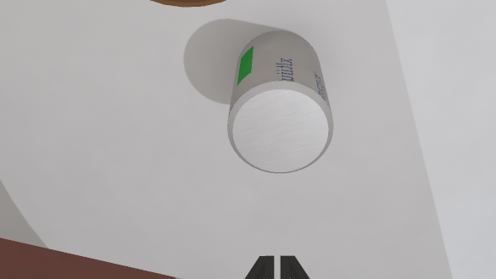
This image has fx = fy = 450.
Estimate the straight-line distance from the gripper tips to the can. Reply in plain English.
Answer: The distance separating the can from the fingertips is 18.1 cm.
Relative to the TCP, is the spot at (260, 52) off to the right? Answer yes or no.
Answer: no
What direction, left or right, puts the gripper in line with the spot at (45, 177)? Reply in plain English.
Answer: With the gripper as reference, the spot at (45, 177) sits to the left.
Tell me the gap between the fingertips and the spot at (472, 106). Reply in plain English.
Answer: The spot at (472, 106) sits 35.6 cm from the gripper's fingertips.
